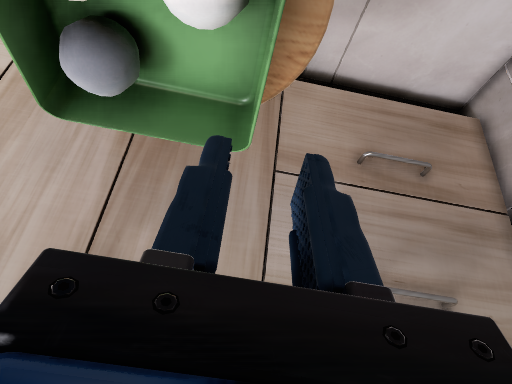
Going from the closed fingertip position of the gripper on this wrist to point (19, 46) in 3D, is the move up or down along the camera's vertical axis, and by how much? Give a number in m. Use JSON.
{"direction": "up", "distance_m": 0.107}

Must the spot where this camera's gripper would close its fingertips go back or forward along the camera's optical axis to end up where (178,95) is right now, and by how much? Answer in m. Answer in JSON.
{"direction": "forward", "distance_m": 0.204}

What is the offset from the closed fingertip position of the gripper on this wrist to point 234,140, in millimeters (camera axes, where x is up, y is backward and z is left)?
(43, -186, 25)

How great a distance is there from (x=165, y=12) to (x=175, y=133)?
10.6 centimetres

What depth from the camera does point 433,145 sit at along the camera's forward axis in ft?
2.479

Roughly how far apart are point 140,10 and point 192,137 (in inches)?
4.62

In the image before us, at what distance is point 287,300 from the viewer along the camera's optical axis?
0.214 feet

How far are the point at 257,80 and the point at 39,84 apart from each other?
0.200 metres

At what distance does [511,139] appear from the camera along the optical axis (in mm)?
725

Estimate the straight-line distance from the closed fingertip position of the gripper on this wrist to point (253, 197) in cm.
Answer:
46.1

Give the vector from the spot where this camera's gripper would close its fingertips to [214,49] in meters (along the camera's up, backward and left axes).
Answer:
(0.124, -0.159, 0.042)

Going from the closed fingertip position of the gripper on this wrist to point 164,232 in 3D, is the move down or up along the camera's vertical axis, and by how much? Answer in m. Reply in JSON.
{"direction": "down", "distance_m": 0.020}

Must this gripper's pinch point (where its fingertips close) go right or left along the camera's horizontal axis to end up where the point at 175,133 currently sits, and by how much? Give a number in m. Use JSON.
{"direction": "left", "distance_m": 0.083}

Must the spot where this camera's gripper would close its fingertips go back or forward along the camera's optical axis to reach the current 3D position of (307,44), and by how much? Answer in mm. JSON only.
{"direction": "forward", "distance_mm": 147}

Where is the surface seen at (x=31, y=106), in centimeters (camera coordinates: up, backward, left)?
(16.2, -63.3, 42.6)

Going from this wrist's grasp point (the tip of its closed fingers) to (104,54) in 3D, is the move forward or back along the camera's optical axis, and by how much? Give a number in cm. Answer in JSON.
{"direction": "forward", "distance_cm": 11.4}

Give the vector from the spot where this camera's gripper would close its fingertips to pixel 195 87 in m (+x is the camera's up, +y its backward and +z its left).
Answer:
(0.102, -0.202, 0.068)

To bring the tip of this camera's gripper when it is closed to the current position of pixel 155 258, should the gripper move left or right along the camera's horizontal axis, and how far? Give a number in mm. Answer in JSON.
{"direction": "left", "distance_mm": 27}

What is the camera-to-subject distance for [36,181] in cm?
56.2

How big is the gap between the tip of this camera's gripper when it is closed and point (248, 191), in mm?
466
